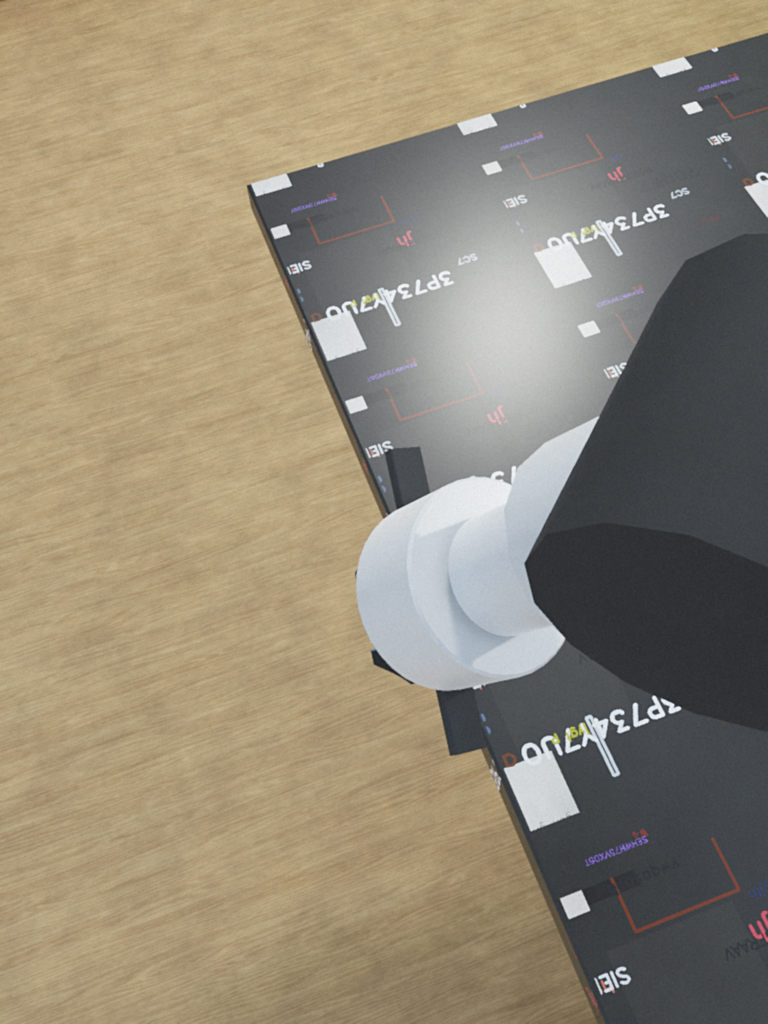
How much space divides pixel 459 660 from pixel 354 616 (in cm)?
112.1

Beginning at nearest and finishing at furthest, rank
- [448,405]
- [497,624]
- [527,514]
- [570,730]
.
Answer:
[527,514] → [497,624] → [570,730] → [448,405]

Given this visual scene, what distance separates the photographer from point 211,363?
5.726 feet

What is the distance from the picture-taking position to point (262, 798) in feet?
4.554

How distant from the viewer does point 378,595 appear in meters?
0.412

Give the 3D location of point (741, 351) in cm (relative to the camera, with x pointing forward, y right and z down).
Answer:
(27.7, 9.1, -4.1)

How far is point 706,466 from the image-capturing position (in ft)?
0.848

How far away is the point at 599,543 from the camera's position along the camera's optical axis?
0.887 feet

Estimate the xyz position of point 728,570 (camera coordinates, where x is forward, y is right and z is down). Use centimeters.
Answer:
(25.2, 8.0, 1.4)

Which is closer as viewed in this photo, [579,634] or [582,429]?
[579,634]

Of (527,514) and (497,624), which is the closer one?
(527,514)

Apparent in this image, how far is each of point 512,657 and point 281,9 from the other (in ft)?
6.874

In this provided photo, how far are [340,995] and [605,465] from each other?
115.0 centimetres

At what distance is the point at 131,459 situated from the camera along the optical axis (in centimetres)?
165.9

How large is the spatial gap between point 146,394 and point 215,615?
16.21 inches

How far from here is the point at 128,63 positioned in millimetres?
2128

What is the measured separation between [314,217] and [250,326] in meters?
0.981

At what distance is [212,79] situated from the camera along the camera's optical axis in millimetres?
2093

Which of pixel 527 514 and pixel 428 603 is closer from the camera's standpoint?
pixel 527 514

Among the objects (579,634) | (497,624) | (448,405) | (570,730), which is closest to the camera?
(579,634)

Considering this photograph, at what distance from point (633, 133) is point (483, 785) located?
2.760ft

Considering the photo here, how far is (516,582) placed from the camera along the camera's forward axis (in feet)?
1.205

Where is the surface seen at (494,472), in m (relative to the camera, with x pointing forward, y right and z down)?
(0.697, 0.071, -0.025)
